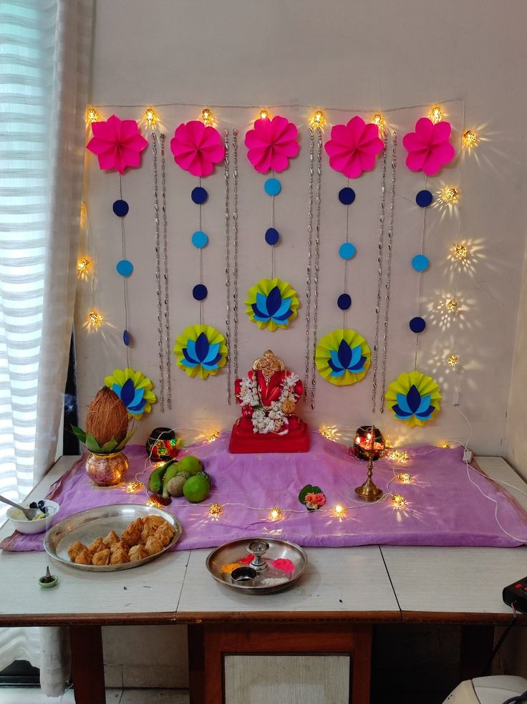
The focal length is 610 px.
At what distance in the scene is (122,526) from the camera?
5.58ft

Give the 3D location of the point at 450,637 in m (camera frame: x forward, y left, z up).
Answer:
(2.14, -0.66, -1.00)

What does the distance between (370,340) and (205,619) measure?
1104 mm

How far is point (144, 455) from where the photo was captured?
6.88 feet

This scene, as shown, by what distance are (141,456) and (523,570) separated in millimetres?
1227

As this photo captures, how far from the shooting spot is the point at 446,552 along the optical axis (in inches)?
61.9

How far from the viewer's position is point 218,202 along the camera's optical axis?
6.62ft

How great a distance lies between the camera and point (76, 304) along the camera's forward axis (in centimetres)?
208

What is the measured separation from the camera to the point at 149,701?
2.15m

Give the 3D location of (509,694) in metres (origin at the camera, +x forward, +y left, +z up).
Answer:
(1.26, -0.51, -0.71)

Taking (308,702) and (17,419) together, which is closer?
(308,702)

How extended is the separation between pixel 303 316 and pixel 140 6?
111cm

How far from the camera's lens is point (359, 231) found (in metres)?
2.03

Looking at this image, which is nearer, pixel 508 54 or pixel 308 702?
pixel 308 702

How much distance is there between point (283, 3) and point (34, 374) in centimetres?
140

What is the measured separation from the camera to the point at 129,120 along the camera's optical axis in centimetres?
195

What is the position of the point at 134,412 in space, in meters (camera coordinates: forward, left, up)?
(2.11, 0.45, -0.21)

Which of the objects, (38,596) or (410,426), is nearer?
(38,596)

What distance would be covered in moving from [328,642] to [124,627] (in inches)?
40.8

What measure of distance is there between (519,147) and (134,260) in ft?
4.31

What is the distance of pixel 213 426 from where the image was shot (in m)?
2.16
